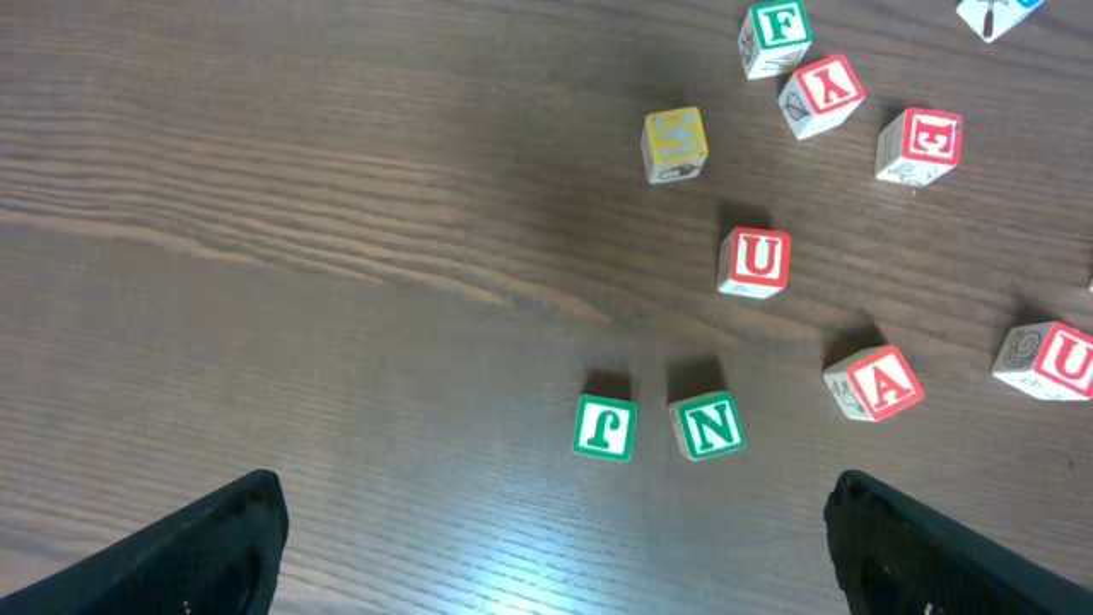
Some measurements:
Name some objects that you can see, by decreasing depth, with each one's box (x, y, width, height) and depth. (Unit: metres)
green letter block: [738, 0, 75, 79], 0.318 m
yellow letter block: [642, 108, 67, 76], 0.310 m
red letter block: [779, 55, 87, 85], 0.309 m
red letter block: [874, 109, 89, 77], 0.299 m
red letter block: [717, 227, 75, 72], 0.296 m
green letter block: [572, 395, 65, 68], 0.287 m
green letter block: [669, 391, 77, 70], 0.283 m
red letter block: [823, 345, 101, 77], 0.281 m
red letter block: [992, 321, 101, 80], 0.277 m

